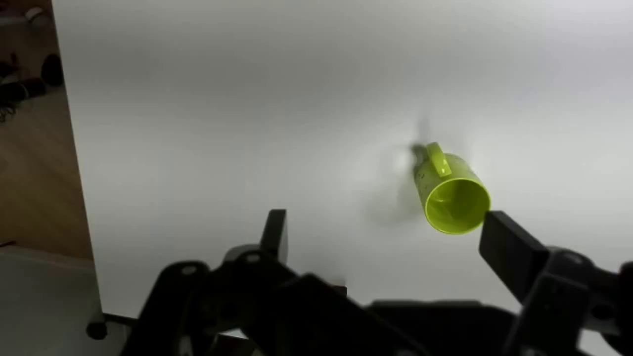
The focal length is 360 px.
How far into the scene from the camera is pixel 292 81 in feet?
1.736

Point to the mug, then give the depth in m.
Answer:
(452,198), 0.554 m

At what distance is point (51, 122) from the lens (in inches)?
66.72

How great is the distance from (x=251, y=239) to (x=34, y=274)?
5.938 feet

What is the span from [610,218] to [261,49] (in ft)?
1.950

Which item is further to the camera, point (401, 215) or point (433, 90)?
point (401, 215)

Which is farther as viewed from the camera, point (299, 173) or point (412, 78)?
point (299, 173)

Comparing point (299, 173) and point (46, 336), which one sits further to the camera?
point (46, 336)

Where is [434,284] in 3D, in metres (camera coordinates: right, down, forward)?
(0.212, 0.191, 0.660)

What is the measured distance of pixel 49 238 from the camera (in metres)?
1.987

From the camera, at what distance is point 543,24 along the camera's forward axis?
46.6cm

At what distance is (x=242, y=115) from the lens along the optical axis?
0.560 m

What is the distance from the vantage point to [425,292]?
670 millimetres

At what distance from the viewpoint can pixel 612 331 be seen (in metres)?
0.114

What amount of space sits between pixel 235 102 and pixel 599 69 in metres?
0.503

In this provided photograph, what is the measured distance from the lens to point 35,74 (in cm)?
164.1

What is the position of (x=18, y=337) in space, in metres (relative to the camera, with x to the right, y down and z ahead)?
(-1.247, 0.656, 1.509)

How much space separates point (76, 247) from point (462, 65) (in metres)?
2.197
